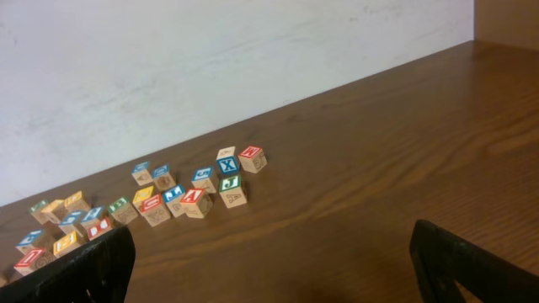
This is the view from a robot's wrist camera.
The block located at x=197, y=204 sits 370 millimetres from the camera.
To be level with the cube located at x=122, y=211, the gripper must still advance 262 millimetres.
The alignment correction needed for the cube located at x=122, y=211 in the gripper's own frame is 220 millimetres to the left and 184 millimetres down.
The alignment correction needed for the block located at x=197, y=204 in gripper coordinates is 96 millimetres to the left and 150 millimetres down.
